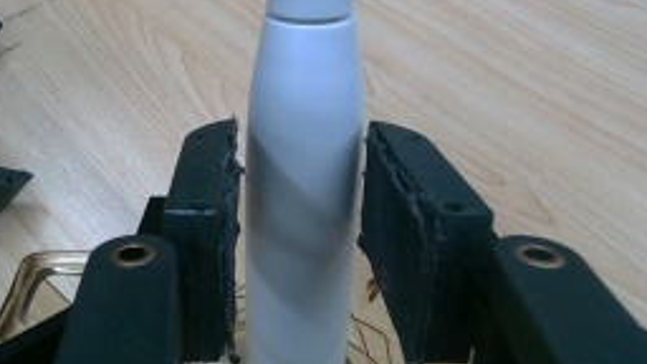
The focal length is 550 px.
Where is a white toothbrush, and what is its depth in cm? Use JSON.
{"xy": [302, 170], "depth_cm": 9.0}
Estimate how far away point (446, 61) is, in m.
0.290
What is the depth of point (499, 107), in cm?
27.3
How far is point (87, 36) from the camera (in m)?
0.289
